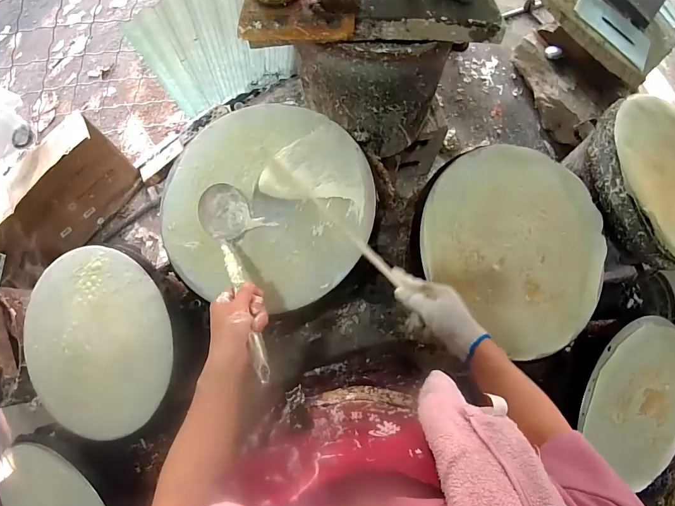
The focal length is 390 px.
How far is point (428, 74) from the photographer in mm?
789

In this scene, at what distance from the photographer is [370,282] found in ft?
3.185

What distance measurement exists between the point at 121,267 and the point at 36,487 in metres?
0.550

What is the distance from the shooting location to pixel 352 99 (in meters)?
0.820

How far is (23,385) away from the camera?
720 millimetres

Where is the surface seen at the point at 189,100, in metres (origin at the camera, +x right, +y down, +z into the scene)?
(-0.531, -0.578, 1.292)

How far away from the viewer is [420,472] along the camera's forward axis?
0.262 m

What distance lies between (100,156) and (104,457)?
46.50 inches

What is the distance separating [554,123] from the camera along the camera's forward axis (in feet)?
4.829

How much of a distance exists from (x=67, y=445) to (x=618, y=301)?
4.462 ft

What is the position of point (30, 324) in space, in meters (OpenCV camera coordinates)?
(-0.639, 0.143, 0.620)

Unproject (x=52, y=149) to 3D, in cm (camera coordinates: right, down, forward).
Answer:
(-93.8, -37.4, 101.7)

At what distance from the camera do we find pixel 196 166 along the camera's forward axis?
0.672 m

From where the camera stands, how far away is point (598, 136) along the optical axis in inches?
28.22

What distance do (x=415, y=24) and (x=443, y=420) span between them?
635 millimetres

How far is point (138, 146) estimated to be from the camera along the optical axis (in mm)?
1602

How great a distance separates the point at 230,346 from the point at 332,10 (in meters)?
0.576
